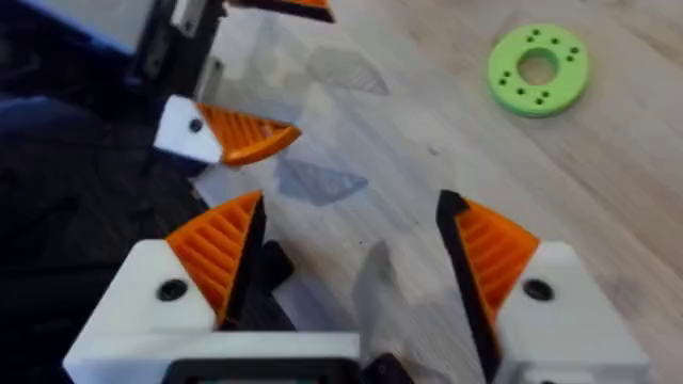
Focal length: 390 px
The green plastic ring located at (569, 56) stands 20 mm high.
